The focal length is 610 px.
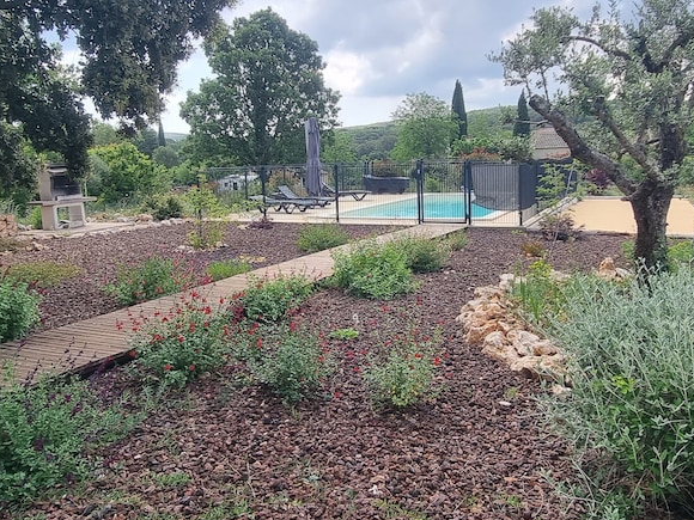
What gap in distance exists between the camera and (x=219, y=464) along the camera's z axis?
288 centimetres

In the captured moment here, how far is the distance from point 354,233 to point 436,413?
841 cm

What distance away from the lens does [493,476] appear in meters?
2.59

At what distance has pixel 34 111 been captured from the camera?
20.1ft

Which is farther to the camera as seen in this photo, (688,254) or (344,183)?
(344,183)

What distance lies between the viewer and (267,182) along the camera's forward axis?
1941 cm

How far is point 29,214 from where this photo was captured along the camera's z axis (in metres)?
16.3

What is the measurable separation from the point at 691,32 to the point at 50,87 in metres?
6.01

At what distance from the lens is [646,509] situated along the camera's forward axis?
2.17 metres

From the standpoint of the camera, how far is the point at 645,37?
535 cm

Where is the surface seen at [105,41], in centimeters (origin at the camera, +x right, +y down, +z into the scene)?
(-206, -189, 537)

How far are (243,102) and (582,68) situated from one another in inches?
1071

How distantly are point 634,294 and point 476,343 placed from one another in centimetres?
192

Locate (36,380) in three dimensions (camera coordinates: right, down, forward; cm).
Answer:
(-170, 67, 347)

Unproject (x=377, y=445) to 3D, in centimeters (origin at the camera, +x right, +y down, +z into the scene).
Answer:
(16, 91, 298)

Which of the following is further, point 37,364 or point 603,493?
point 37,364

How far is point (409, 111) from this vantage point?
135 feet

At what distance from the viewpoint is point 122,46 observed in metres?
5.37

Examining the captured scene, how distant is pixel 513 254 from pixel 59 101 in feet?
19.2

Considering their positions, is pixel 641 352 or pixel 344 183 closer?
pixel 641 352

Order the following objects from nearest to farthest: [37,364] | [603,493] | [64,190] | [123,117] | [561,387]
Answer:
[603,493], [561,387], [37,364], [123,117], [64,190]

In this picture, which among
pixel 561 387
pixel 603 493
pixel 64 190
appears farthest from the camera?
pixel 64 190

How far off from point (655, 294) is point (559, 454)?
83 cm
